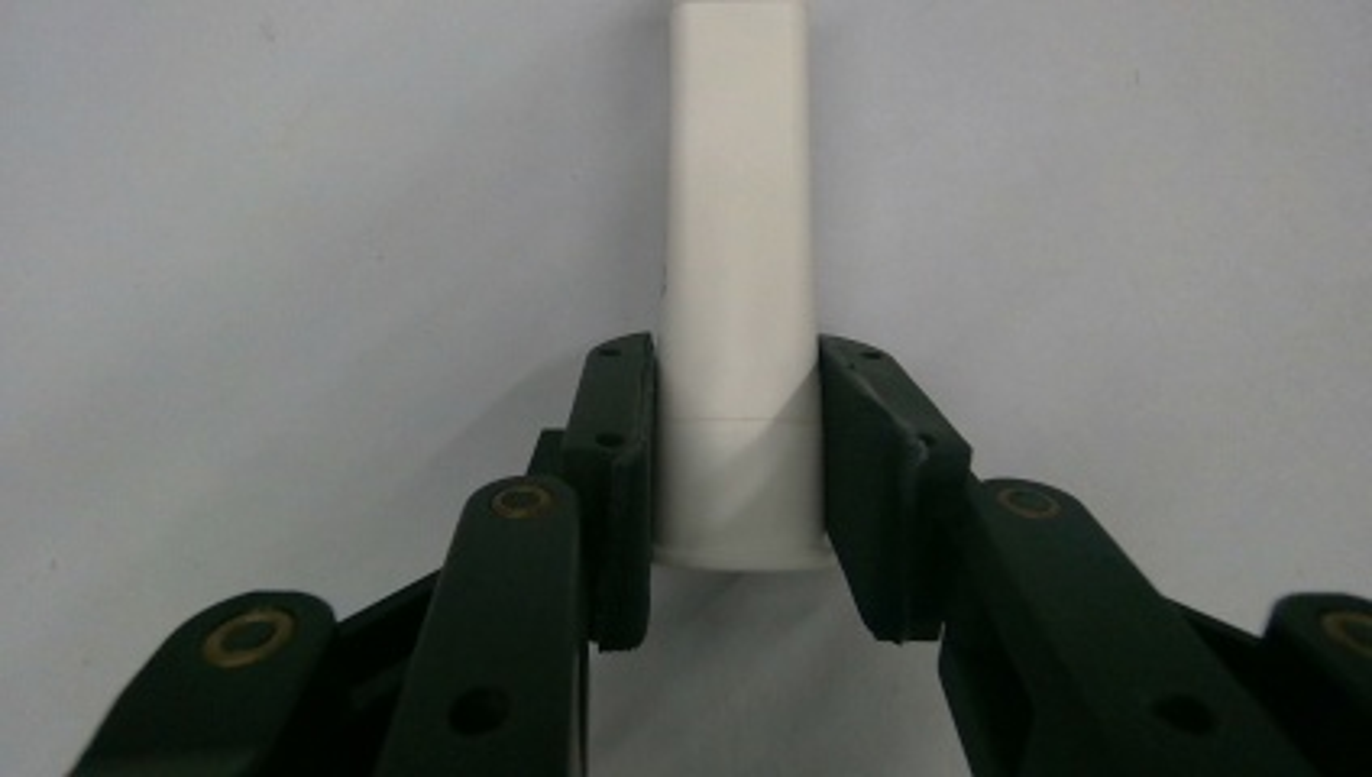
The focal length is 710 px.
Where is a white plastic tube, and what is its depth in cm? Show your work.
Position in the image: (739, 503)
Opposite edges: (668, 284), (810, 284)
Size in pixels = 810 - 668 = 142 px
True size ≈ 1.8 cm
Distance = focal length * true size / size in pixels = 710 * 1.8 / 142 = 9.0 cm
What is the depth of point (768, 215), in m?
0.085
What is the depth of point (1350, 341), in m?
0.116
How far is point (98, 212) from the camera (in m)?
0.114
